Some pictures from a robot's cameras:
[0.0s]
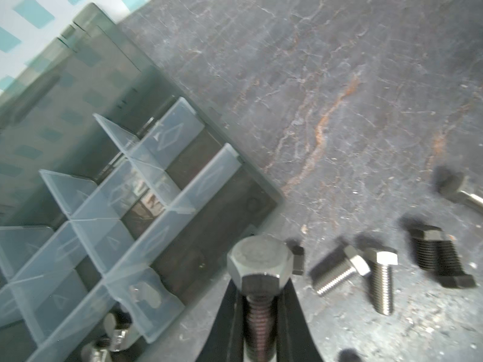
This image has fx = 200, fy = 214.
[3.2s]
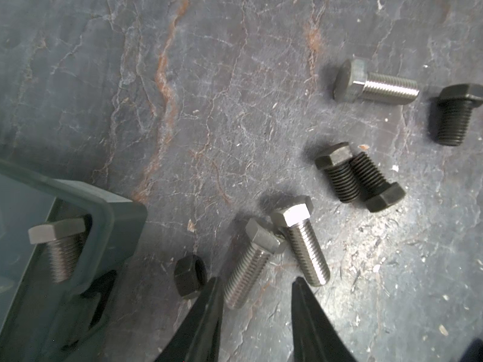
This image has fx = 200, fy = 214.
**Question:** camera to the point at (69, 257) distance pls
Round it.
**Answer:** Looks like 0.12 m.

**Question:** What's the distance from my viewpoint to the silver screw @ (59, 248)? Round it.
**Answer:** It's 0.12 m away.

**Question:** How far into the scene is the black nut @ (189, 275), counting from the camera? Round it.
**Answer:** About 0.12 m.

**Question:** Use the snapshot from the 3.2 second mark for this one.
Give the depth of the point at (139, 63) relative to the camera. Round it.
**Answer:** 0.15 m from the camera.

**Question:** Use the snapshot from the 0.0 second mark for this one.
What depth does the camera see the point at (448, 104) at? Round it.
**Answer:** I'd say 0.18 m.

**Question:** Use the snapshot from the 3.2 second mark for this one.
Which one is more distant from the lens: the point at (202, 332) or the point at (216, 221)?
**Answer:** The point at (216, 221) is more distant.

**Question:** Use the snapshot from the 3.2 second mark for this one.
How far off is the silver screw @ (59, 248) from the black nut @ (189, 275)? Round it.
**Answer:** 0.07 m

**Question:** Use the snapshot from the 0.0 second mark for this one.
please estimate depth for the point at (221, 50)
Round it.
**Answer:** Approximately 0.26 m.

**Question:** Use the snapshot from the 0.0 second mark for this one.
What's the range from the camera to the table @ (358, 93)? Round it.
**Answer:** I'd estimate 0.21 m.

